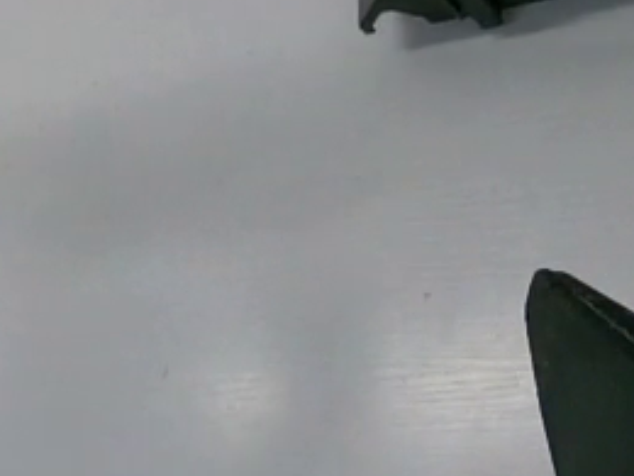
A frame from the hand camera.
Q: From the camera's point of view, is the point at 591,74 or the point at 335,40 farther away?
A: The point at 335,40.
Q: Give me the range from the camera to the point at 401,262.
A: About 44.6 centimeters.
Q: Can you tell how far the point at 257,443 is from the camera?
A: About 46.4 centimeters.
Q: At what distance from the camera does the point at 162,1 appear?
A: About 54.5 centimeters.
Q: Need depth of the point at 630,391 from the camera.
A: About 10.8 centimeters.
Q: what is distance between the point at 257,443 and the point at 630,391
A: About 37.1 centimeters.
